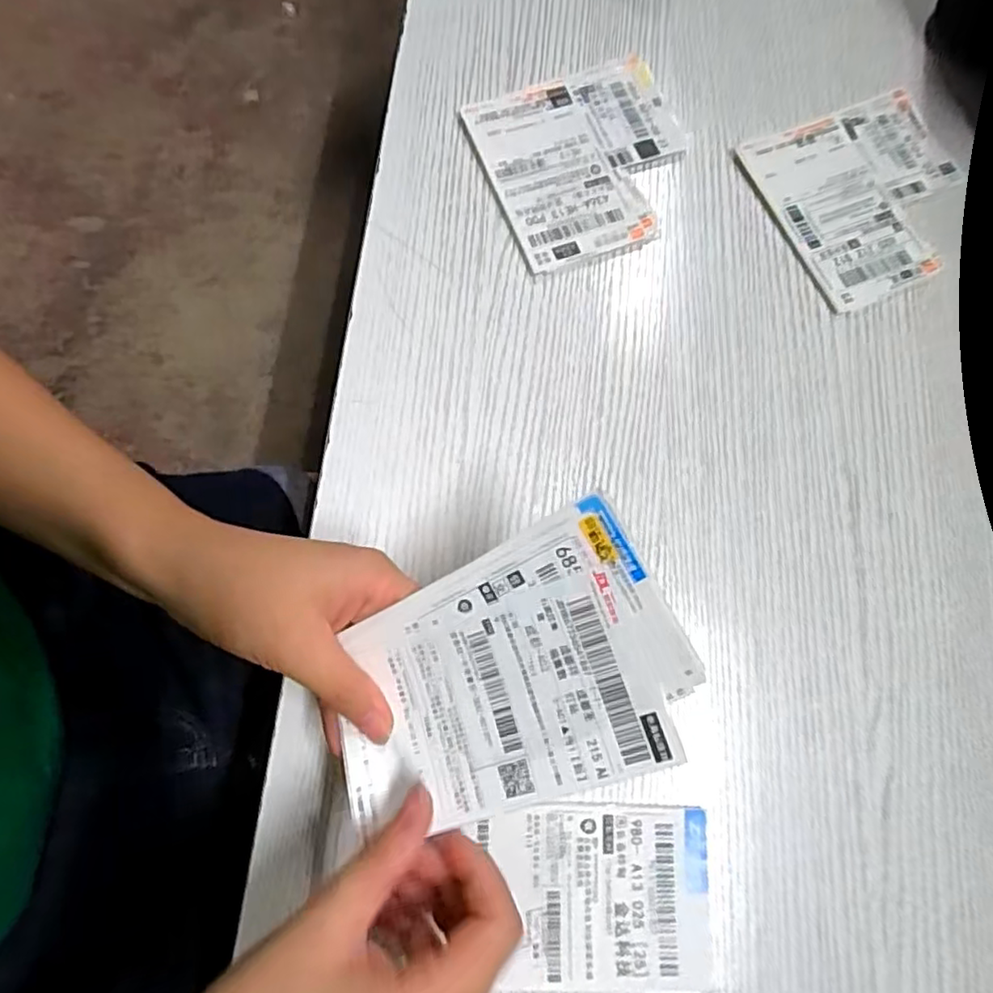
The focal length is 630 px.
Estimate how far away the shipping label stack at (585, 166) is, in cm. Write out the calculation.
Edge pixels: (491, 189), (684, 133)
Physical size: about 13.0 cm
Size in the image = sqrt((684 - 491)^2 + (189 - 133)^2) = 201 px
Depth = focal length * physical size / size in the image = 630 * 13.0 / 201 = 40.7 cm
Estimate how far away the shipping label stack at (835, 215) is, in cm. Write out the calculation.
Edge pixels: (817, 119), (921, 281)
Physical size: about 12.5 cm
Size in the image = sqrt((921 - 817)^2 + (281 - 119)^2) = 193 px
Depth = focal length * physical size / size in the image = 630 * 12.5 / 193 = 40.8 cm
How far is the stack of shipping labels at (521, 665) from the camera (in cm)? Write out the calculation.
Edge pixels: (343, 766), (701, 663)
Physical size: about 14.5 cm
Size in the image = sqrt((701 - 343)^2 + (766 - 663)^2) = 373 px
Depth = focal length * physical size / size in the image = 630 * 14.5 / 373 = 24.5 cm
